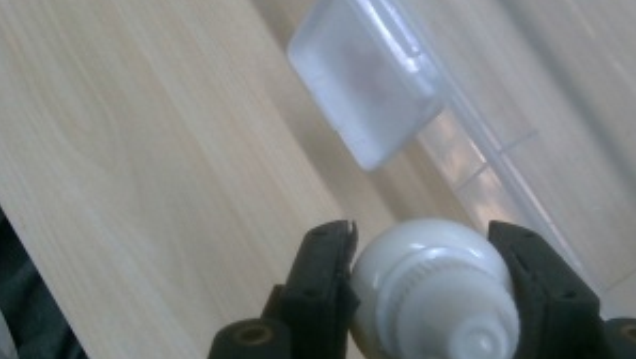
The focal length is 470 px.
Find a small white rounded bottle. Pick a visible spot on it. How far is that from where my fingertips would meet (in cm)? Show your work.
Where the fingertips would meet: at (411, 253), depth ≈ 11.2 cm
Small white rounded bottle: at (436, 300), depth ≈ 7.1 cm
Ahead = object depth − fingertip depth = 7.1 − 11.2 = -4.1 cm
Right of the fingertips ≈ 0.1 cm
Down from the fingertips ≈ 0.5 cm
Total distance = √(ahead² + right² + down²) = √((-4.1)² + 0.1² + 0.5²) = 4.1 cm
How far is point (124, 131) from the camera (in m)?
0.256
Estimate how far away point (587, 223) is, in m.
0.260
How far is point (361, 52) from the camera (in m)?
0.192
